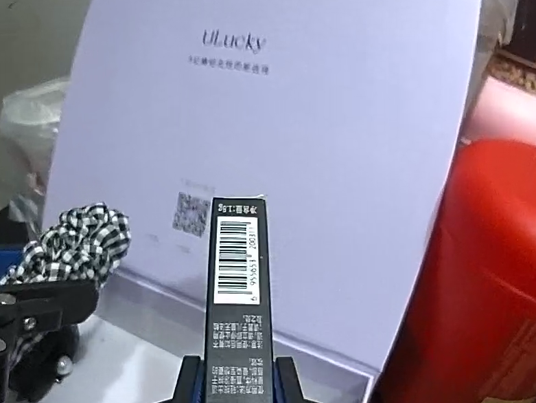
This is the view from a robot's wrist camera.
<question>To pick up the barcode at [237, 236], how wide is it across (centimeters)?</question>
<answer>1.3 centimeters, roughly.</answer>
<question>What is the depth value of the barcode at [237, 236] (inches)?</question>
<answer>Looks like 5.2 inches.</answer>
